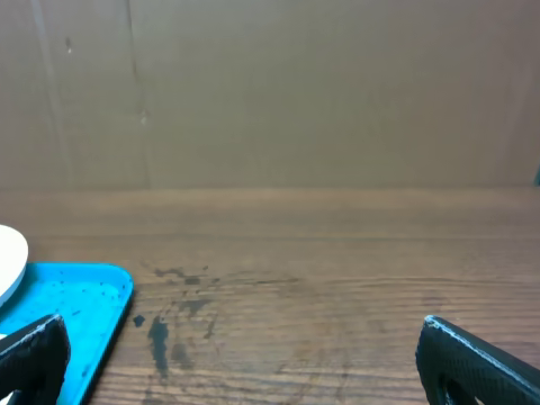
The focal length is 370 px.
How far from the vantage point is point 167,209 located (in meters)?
0.549

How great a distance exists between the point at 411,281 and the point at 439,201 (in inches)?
8.91

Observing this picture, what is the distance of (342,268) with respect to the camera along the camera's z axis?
1.392ft

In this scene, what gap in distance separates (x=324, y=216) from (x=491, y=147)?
0.306 metres

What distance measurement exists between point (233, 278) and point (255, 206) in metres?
0.177

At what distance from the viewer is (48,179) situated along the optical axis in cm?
60.7

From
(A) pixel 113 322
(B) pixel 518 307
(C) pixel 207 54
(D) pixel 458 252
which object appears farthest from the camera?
(C) pixel 207 54

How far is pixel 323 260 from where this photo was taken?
0.437 m

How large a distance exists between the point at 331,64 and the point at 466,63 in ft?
0.643

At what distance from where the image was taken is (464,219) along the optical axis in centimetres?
53.1

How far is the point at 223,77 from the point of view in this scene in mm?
547

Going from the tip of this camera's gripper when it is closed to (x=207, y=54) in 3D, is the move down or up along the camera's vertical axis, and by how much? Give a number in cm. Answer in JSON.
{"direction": "up", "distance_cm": 25.3}

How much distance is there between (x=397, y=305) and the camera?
0.371 m

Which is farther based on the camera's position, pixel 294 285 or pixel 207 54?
pixel 207 54

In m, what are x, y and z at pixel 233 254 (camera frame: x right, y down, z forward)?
(-0.045, 0.064, 0.443)

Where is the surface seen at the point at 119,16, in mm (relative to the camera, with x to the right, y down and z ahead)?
(-216, -268, 505)

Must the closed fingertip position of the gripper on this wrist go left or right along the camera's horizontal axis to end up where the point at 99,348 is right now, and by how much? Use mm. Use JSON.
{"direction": "left", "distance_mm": 134}

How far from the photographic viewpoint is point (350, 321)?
0.349 metres

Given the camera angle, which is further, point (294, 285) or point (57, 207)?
point (57, 207)

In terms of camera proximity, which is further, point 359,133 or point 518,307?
point 359,133

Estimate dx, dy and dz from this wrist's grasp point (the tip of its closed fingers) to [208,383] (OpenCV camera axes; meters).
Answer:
(-0.041, 0.108, 0.189)

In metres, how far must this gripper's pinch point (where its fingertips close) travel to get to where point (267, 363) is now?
0.230

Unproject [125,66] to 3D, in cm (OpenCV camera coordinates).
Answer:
(-21.9, -20.5, 53.4)

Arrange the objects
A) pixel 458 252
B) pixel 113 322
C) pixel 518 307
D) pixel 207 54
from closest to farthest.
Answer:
pixel 113 322 < pixel 518 307 < pixel 458 252 < pixel 207 54

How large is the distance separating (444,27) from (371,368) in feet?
1.552

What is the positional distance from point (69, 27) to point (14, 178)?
0.282 m

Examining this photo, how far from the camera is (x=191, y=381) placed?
0.284 meters
